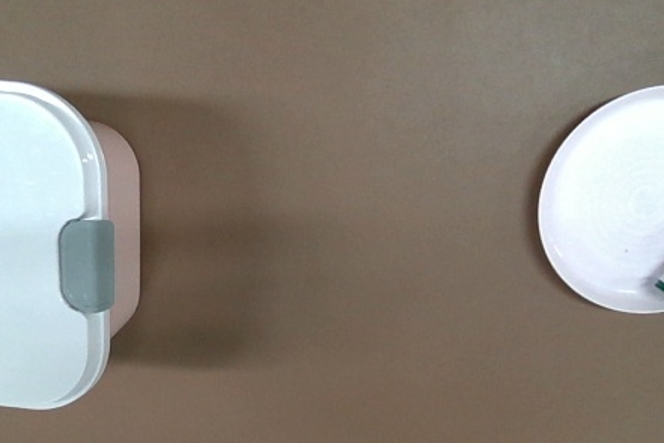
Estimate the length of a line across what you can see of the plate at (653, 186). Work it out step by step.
Real size ≈ 18.4 cm
Opposite edges: (653, 88), (653, 312)
Size in the image = 312 − 88 = 224 px
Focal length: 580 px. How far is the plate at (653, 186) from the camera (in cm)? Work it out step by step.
Distance = focal length × real size ÷ size in the image = 580 × 18.4 ÷ 224 = 47.6 cm
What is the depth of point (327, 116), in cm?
50.6
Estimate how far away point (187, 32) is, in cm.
50.4
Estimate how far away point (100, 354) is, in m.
0.43
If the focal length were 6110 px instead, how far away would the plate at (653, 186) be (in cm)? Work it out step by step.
Distance = focal length × real size ÷ size in the image = 6110 × 18.4 ÷ 224 = 501.9 cm
